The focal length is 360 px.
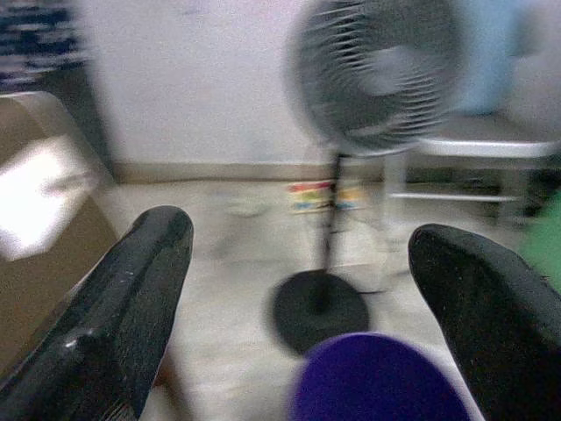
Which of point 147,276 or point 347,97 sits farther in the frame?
point 347,97

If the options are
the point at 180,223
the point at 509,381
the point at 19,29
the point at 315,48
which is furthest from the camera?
the point at 19,29

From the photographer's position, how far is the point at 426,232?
93 mm

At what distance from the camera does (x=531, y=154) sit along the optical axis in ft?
3.059

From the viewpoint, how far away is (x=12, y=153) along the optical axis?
0.832 ft

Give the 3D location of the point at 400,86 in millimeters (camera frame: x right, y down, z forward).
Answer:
(165, -175, 493)

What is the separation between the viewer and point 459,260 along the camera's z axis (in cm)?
7.8

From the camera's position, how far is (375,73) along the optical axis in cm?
48.2

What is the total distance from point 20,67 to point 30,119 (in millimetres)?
698

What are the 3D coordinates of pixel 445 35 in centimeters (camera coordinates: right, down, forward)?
(22.1, -23.8, 47.6)

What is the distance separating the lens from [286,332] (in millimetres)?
871

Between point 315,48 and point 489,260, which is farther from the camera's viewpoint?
point 315,48

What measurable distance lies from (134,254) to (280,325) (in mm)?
859

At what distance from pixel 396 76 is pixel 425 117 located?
0.077 metres

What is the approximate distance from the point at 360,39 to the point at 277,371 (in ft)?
2.313

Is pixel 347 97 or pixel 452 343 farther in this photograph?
pixel 347 97

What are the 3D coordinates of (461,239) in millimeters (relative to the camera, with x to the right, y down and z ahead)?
(42, 6, 82)

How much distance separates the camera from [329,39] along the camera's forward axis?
1.505 feet

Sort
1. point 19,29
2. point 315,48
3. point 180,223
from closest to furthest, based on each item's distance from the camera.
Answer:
point 180,223 → point 315,48 → point 19,29

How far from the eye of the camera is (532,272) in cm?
6.8

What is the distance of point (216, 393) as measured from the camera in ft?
2.589

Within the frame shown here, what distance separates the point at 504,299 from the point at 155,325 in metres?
0.068

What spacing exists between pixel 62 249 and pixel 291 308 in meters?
0.709
